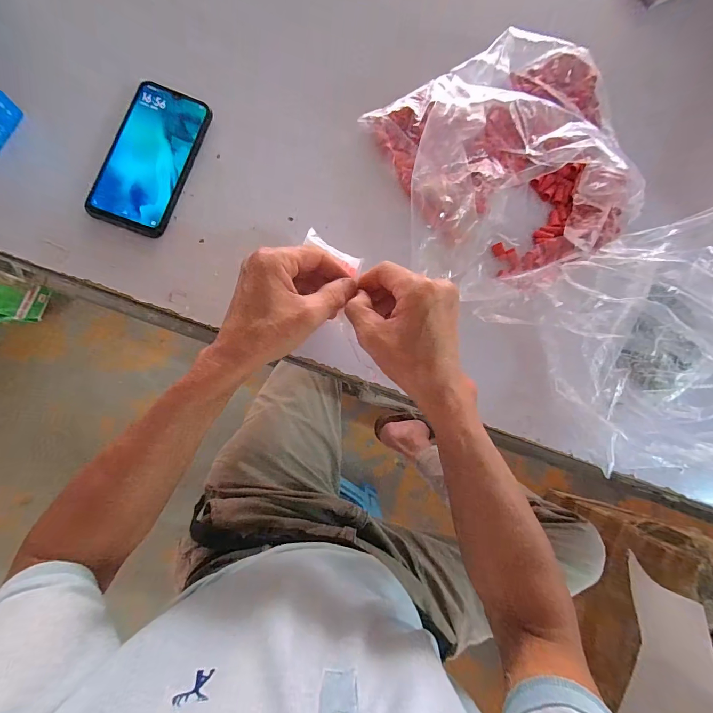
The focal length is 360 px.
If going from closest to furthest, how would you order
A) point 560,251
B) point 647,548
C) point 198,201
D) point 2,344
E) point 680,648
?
point 198,201
point 560,251
point 680,648
point 647,548
point 2,344

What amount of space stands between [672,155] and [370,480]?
97.8 centimetres

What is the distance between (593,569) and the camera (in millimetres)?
595

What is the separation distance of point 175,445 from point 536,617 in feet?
1.071

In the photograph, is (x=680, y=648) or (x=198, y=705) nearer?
(x=198, y=705)

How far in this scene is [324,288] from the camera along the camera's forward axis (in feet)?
0.959

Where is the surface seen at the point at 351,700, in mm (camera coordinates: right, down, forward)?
(-3, 213, 218)

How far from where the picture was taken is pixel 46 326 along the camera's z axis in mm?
1089

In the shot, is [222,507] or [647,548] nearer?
[222,507]

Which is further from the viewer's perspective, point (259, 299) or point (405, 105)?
point (405, 105)

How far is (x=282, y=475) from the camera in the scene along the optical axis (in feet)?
1.689

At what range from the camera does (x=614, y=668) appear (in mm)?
857

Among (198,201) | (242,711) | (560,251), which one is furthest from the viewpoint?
(560,251)

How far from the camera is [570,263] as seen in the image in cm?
39.3

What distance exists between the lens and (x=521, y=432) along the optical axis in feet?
1.361

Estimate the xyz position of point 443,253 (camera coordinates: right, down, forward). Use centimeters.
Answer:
(9.5, -11.3, 39.0)

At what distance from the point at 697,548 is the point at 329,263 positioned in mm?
984

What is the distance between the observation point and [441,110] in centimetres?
36.7

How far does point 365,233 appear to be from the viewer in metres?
0.410

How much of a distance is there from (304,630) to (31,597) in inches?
7.35

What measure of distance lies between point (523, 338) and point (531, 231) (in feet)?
0.456

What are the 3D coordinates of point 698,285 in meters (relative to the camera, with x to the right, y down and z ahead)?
(0.361, -0.075, 0.380)

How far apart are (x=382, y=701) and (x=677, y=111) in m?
0.825
